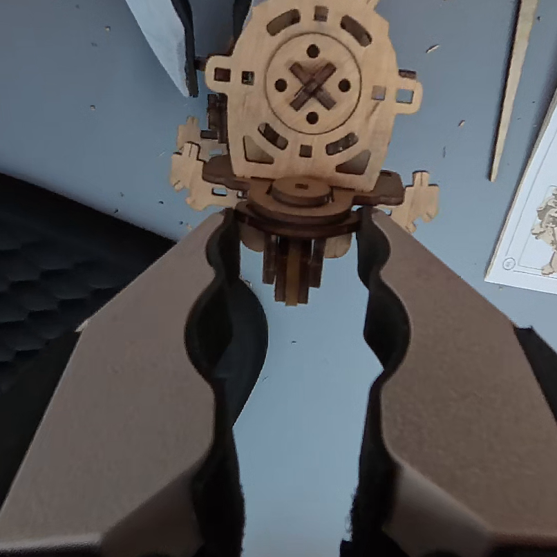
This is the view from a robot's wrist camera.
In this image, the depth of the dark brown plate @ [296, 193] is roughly 5.3in.
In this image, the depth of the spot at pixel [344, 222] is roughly 5.4in.
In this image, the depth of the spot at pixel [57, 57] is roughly 8.9in.
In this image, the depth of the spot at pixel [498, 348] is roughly 3.5in.
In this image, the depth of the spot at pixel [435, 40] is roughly 8.8in.
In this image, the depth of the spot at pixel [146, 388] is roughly 3.3in.
